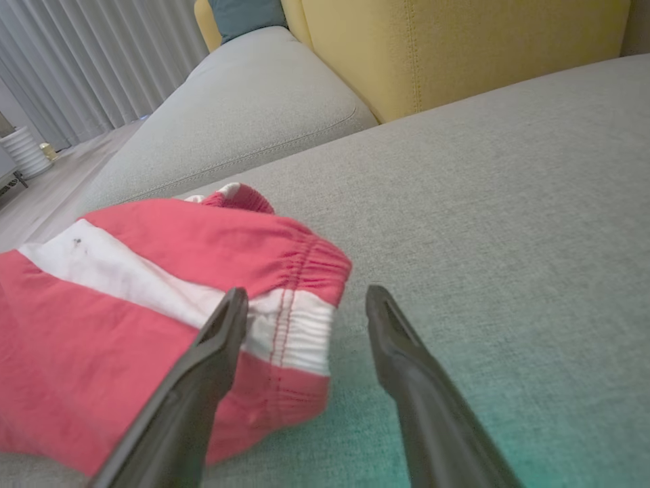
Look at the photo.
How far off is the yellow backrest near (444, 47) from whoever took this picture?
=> Its depth is about 42.3 cm.
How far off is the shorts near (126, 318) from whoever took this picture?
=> Its depth is about 12.1 cm.
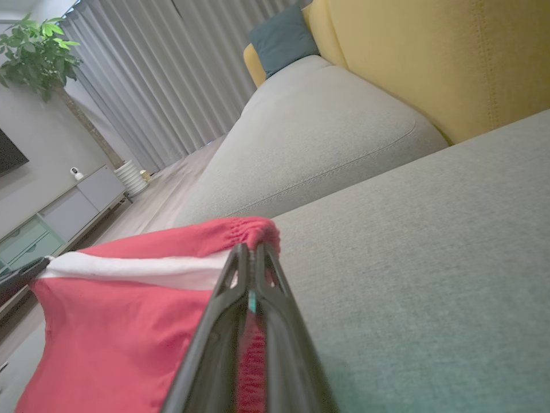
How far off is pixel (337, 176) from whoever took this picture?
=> Its depth is about 47.3 cm.
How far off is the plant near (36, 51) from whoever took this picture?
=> Its depth is about 257.4 cm.
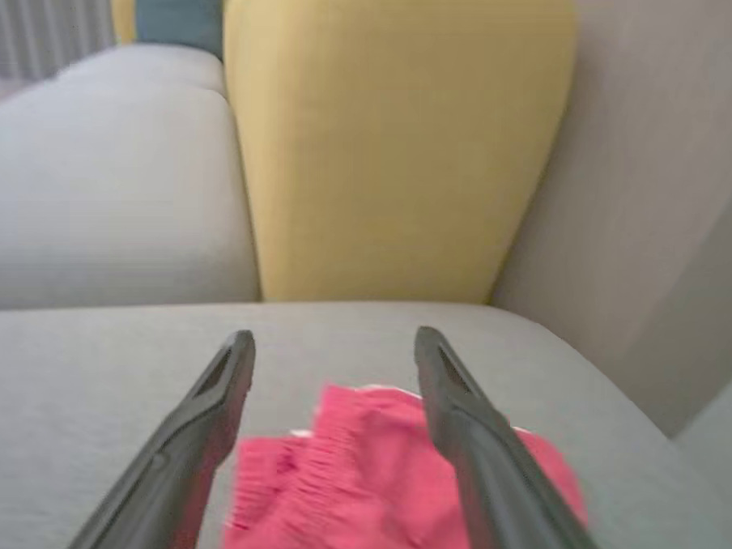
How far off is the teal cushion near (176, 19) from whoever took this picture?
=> Its depth is about 207.1 cm.
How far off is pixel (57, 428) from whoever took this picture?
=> Its depth is about 19.8 cm.
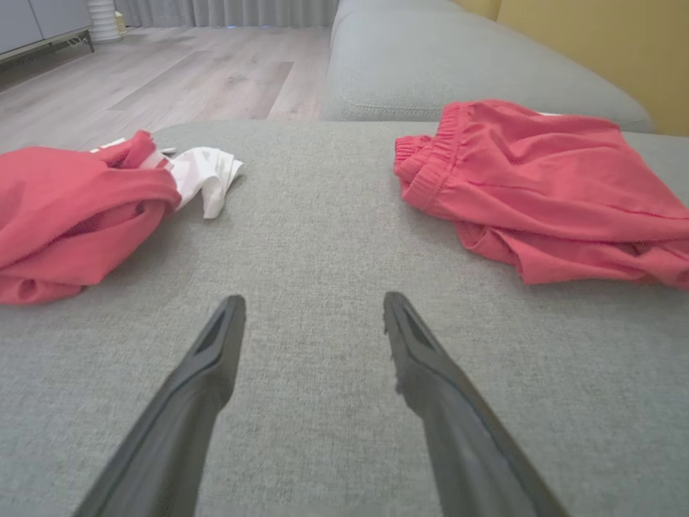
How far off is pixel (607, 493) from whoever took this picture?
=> Its depth is about 13.5 cm.
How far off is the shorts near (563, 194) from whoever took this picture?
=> Its depth is about 20.5 cm.
